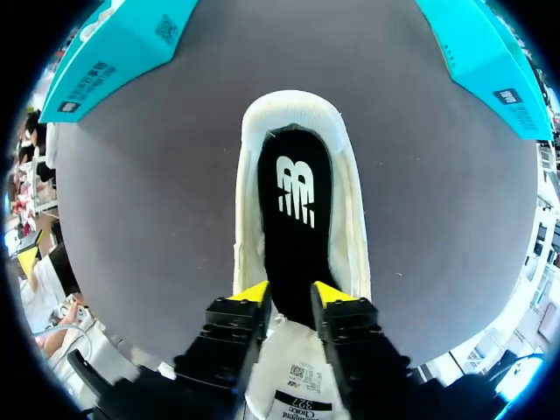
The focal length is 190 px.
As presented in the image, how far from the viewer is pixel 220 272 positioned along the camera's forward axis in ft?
0.688

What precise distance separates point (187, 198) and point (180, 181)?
2.2 centimetres

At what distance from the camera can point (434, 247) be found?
0.658 feet

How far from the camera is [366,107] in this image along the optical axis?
0.163m

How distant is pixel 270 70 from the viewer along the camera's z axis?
155 mm

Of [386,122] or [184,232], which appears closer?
[386,122]

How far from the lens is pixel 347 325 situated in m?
0.070

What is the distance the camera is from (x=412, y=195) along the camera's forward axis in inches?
7.29

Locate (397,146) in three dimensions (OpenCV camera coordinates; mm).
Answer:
(118, -77, 173)

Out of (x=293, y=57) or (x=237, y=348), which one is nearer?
(x=237, y=348)

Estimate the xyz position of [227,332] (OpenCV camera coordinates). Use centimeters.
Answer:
(-2.9, 5.2, 6.7)

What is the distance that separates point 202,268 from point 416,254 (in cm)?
28.2

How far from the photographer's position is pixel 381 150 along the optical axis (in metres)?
0.175

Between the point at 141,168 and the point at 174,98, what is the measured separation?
0.334 ft

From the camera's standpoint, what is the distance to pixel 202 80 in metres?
0.155

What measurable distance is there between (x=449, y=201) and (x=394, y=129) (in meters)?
0.130

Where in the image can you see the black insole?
(293, 201)

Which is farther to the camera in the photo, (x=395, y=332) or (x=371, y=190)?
(x=395, y=332)
